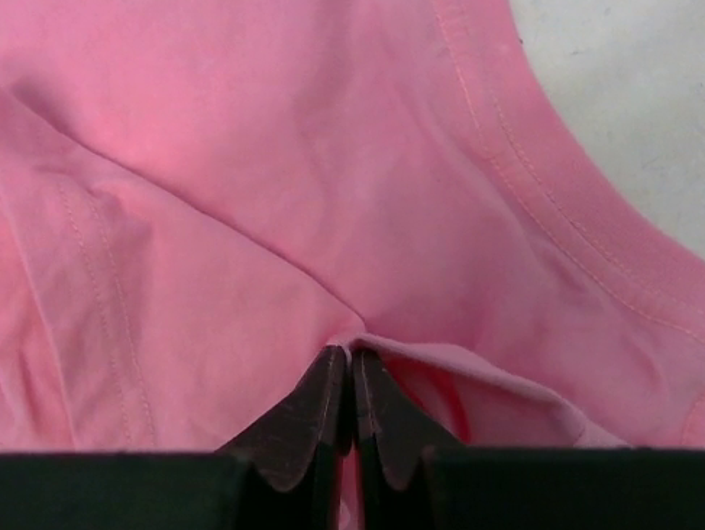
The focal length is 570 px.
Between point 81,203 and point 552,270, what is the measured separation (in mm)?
137

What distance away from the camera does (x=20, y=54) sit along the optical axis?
0.178 metres

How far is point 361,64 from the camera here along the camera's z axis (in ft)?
0.575

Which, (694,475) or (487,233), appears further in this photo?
(487,233)

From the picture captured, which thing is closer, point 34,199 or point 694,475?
point 694,475

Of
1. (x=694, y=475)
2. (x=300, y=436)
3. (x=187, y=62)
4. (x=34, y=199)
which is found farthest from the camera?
(x=187, y=62)

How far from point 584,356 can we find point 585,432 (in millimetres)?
22

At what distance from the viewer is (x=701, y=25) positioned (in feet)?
0.570

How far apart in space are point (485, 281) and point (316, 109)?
0.237ft

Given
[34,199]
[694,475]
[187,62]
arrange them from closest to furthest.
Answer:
[694,475] → [34,199] → [187,62]

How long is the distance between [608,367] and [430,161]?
81 millimetres

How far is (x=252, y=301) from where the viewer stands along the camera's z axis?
169 millimetres

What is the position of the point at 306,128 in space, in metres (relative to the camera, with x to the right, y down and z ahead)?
(-0.014, -0.041, 0.172)

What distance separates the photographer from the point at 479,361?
0.164 m

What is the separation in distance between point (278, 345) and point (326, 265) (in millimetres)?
27

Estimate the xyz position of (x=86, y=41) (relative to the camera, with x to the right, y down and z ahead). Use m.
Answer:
(-0.083, -0.070, 0.177)

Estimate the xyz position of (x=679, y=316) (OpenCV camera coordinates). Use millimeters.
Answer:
(99, 15, 170)

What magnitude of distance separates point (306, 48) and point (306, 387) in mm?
109

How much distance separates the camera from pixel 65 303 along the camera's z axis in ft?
0.512

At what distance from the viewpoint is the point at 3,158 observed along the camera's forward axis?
15.4 centimetres

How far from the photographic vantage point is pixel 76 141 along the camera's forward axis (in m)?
0.175

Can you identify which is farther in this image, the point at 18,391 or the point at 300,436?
the point at 18,391

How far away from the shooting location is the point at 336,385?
11.6 centimetres
